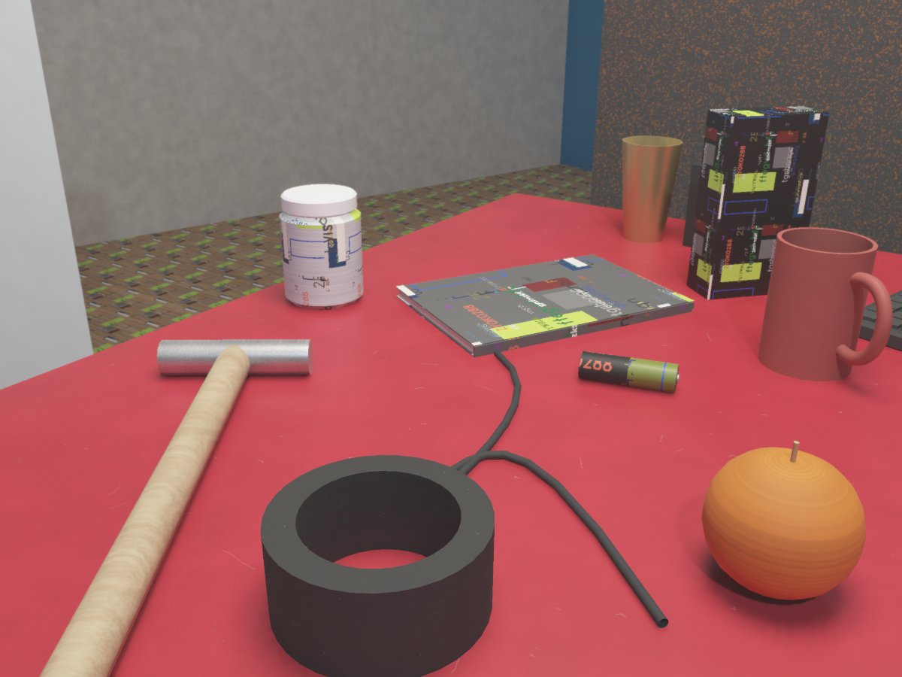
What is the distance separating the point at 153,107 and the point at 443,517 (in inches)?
145.28

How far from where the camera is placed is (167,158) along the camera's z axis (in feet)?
12.462

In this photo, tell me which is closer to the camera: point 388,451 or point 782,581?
point 782,581

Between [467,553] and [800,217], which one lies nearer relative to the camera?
[467,553]

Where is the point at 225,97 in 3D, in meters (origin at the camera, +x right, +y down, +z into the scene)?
(-1.035, -1.108, 3.876)

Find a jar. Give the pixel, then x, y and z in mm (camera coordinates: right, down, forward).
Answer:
(321, 246), at (-112, -80, 728)

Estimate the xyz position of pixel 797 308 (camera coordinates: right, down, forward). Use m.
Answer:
(0.253, -0.022, 0.615)

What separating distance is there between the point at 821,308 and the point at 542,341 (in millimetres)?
210

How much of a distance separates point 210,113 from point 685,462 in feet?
12.221

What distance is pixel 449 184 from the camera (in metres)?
4.797

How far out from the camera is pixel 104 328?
9.283 feet

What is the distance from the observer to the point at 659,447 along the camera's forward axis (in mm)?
540

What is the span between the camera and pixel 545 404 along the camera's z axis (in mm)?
593

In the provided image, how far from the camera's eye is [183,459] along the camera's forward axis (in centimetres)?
47.7

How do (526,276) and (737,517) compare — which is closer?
(737,517)

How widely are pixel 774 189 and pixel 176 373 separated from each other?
0.535m

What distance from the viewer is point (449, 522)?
0.413 m

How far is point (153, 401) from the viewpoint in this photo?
59.4cm
